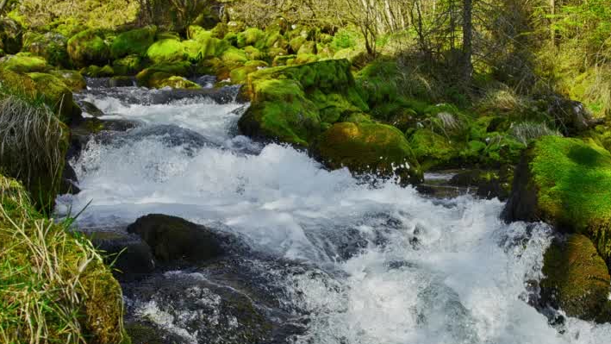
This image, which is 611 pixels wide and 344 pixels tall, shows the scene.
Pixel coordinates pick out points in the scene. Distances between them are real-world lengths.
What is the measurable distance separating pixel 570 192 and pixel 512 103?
10.6 m

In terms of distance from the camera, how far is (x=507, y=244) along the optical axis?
27.8ft

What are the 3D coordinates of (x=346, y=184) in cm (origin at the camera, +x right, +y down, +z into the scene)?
(74, 22, 1180)

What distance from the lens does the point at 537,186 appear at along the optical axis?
8.55 m

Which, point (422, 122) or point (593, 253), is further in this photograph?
point (422, 122)

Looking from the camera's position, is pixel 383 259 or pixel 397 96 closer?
pixel 383 259

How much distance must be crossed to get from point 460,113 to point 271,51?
11406 millimetres

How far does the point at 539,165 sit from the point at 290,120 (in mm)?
6984

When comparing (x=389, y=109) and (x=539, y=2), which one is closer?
(x=389, y=109)

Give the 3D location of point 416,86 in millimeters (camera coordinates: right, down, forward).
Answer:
(3305, -2508, 19896)

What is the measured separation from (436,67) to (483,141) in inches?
226

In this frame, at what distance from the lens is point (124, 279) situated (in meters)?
6.97

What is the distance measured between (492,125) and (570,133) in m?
2.00

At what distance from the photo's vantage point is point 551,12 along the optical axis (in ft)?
77.6

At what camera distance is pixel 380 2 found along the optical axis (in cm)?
2386

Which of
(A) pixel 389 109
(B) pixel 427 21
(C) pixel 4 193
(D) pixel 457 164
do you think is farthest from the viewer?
(B) pixel 427 21

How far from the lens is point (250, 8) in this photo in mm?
31034

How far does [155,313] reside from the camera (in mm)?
6357

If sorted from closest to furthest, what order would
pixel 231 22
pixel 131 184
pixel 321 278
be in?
1. pixel 321 278
2. pixel 131 184
3. pixel 231 22

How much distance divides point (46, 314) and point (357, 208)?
8.23 metres

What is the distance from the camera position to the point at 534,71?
2203 centimetres

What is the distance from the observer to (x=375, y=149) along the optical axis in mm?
12224

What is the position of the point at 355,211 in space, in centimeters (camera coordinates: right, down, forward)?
(78, 61, 1029)
